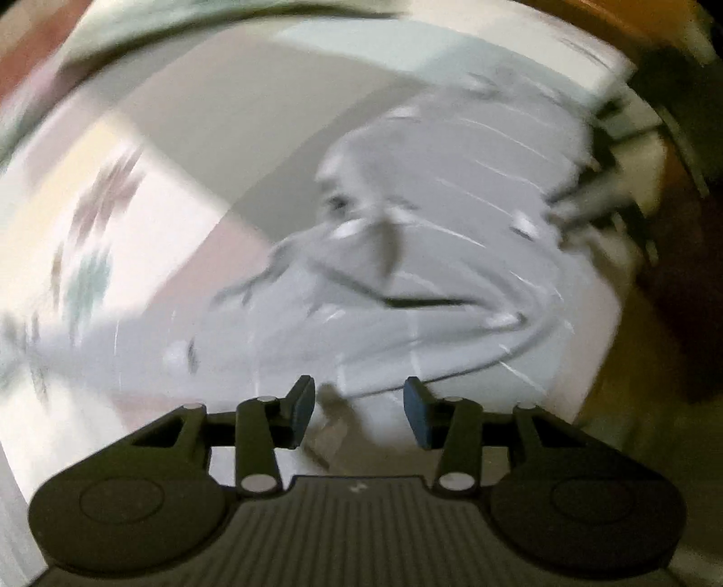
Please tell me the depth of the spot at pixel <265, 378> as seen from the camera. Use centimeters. 17.8 cm, roughly.
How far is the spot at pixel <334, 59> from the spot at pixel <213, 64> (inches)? Roughly 6.6 in.
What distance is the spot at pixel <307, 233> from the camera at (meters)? Roughly 0.211 m.
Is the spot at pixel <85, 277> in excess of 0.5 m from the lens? No
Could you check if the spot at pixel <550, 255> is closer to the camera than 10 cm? No
